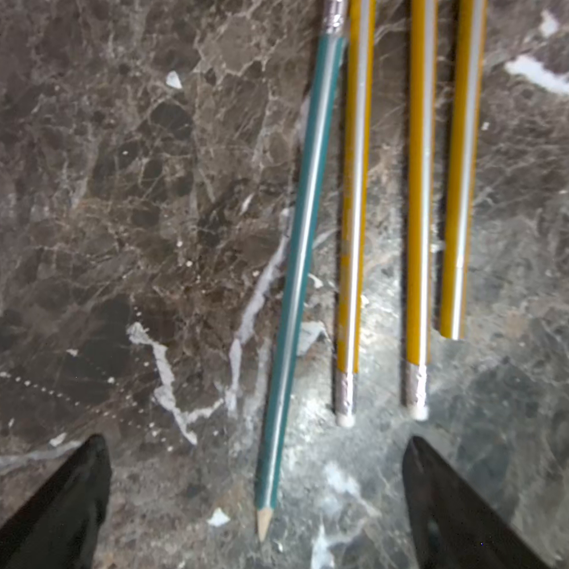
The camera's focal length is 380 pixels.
To point the jaws dead-on at the yellow pencil at (454,279), how much should they move horizontally and vertically in the tool frame? Reply in plain English.
Needs 2.6 inches right and 0.8 inches up to point at the yellow pencil at (454,279).

Which direction, left or right, aligns the end effector with the teal pencil at (333,35)? Tell me briefly.
Should be right.

How far ahead of the fingertips, along the gripper's axis, is the yellow pencil at (454,279)? Tell me briefly.
1.8 inches or so.

From what the wrist cam shows, up or down to be dead-on the teal pencil at (333,35)? Tell me briefly.
Up, as the camera sees it.

